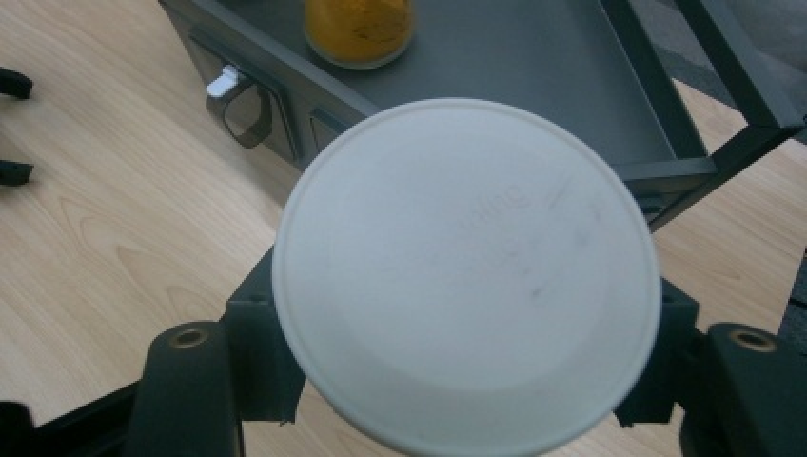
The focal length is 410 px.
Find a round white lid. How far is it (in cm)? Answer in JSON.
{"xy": [467, 280], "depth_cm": 6.9}
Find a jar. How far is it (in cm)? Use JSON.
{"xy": [356, 29], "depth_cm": 20.9}
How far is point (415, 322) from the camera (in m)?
0.07
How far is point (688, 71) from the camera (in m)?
1.24
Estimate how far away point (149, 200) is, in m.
0.33
